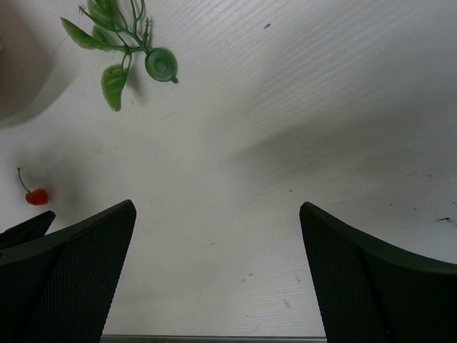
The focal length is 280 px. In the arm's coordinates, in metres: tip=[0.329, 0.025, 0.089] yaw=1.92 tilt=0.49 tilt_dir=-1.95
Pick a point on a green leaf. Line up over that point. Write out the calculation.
Green leaf: at (80, 37)
Going straight down, the gripper lands at: (260, 145)
Offset right in the image ~ -0.117 m
Offset up in the image ~ 0.073 m
Image right, in the arm's axes = (cos(yaw), sin(yaw)) = (cos(1.92), sin(1.92)) = (-0.342, 0.940)
Image up, in the arm's axes = (-sin(yaw), cos(yaw)) = (-0.940, -0.342)
Move = offset right * image right + offset up * image up = -0.117 * (-0.342, 0.940) + 0.073 * (-0.940, -0.342) = (-0.029, -0.135) m
Target = tip + move = (0.329, 0.025) + (-0.029, -0.135) = (0.300, -0.110) m
Length of the move = sqrt((-0.029)**2 + (-0.135)**2) = 0.138 m
Lined up already (within 0.02 m)? 0.138 >= 0.02, so no
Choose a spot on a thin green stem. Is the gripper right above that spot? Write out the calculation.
Thin green stem: at (26, 189)
Going straight down, the gripper lands at: (260, 145)
Offset right in the image ~ -0.316 m
Offset up in the image ~ -0.121 m
Image right, in the arm's axes = (cos(yaw), sin(yaw)) = (cos(1.92), sin(1.92)) = (-0.342, 0.940)
Image up, in the arm's axes = (-sin(yaw), cos(yaw)) = (-0.940, -0.342)
Move = offset right * image right + offset up * image up = -0.316 * (-0.342, 0.940) + (-0.121) * (-0.940, -0.342) = (0.222, -0.256) m
Target = tip + move = (0.329, 0.025) + (0.222, -0.256) = (0.551, -0.231) m
Length of the move = sqrt(0.222**2 + (-0.256)**2) = 0.339 m
Lined up (within 0.02 m)? 0.339 >= 0.02, so no
